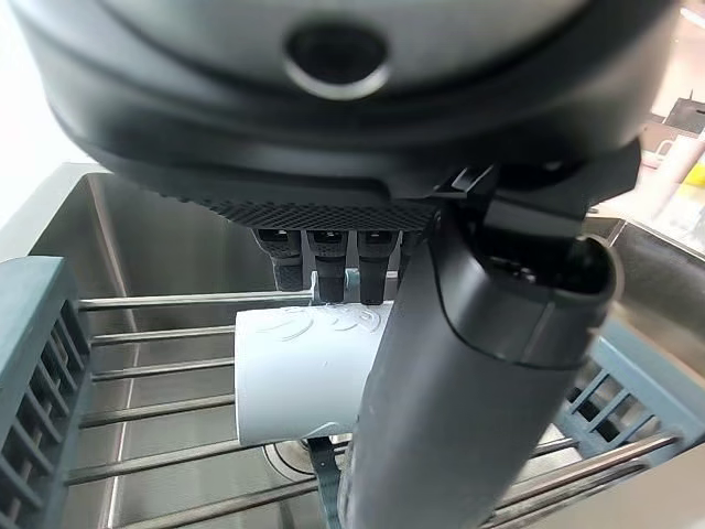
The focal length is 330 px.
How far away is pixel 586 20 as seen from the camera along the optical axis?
4.3cm

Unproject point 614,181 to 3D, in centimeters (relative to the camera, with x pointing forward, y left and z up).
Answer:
(6.4, -4.7, 1.9)

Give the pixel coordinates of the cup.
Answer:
[295, 376]

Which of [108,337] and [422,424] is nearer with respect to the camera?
[422,424]

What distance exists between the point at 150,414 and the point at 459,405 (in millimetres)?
161

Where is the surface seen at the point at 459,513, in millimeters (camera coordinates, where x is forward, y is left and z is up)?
(87, -24, -60)

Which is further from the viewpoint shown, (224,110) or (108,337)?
(108,337)

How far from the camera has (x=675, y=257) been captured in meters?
0.522

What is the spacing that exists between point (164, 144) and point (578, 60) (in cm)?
6.3

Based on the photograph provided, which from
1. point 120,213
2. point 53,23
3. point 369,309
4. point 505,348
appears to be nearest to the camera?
point 53,23

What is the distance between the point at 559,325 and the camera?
2.50 inches

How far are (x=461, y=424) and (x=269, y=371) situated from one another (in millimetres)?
91

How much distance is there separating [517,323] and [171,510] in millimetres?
241

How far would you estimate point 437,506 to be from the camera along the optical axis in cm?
8.7

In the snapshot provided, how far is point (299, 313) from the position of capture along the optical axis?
0.161m

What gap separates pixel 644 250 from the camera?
547 millimetres

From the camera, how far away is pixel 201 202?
0.071 m

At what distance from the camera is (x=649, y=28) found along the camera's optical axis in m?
0.044
